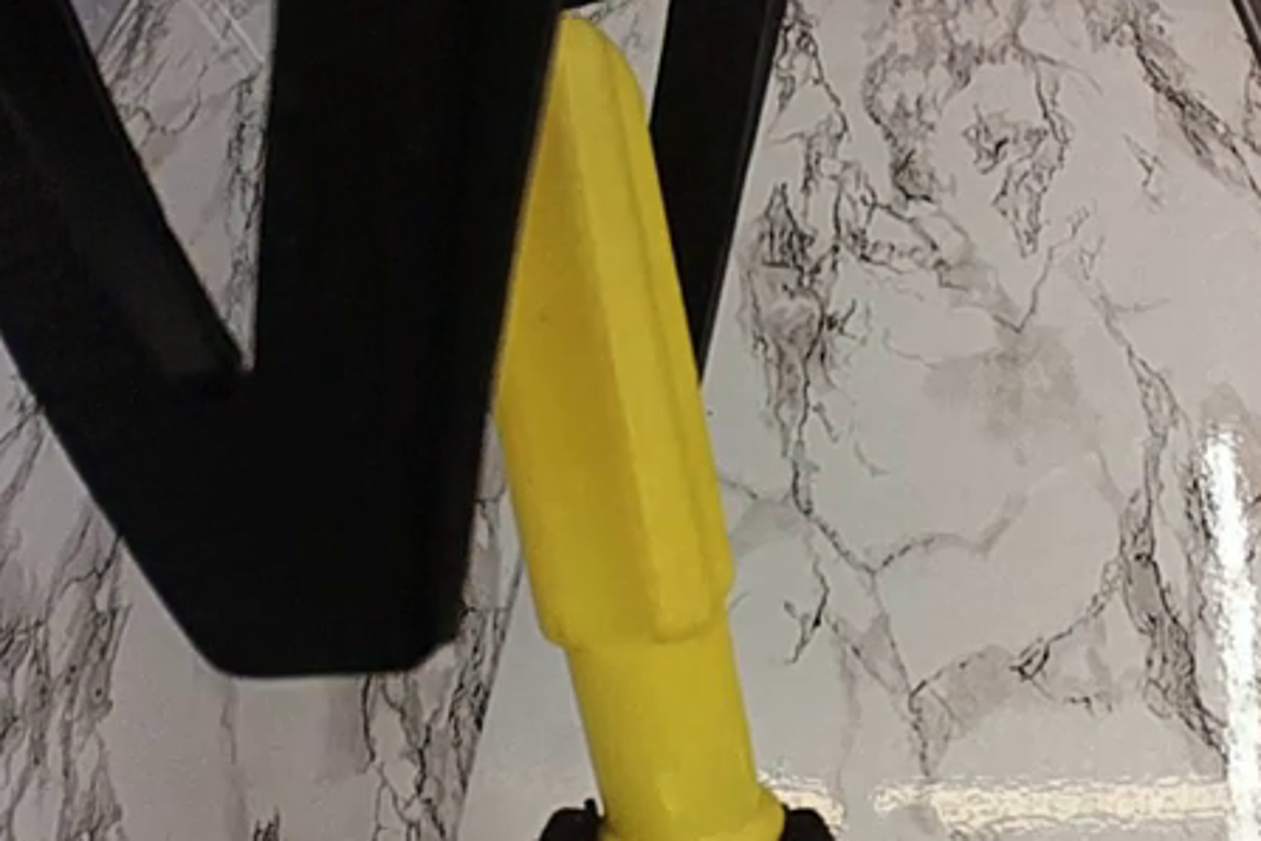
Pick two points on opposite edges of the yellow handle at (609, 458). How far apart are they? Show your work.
Real span ≈ 1.7 cm
Edges: (508, 478), (705, 440)
Apparent span = sqrt((705 - 508)^2 + (478 - 440)^2) = 201 px
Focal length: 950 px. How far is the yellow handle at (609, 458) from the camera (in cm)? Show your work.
Depth = focal length * real span / apparent span = 950 * 1.7 / 201 = 8.0 cm
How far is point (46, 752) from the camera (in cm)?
32.7
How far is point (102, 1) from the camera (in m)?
0.609
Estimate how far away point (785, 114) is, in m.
0.390
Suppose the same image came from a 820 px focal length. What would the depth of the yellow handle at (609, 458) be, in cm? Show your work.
Depth = focal length * real span / apparent span = 820 * 1.7 / 201 = 6.9 cm
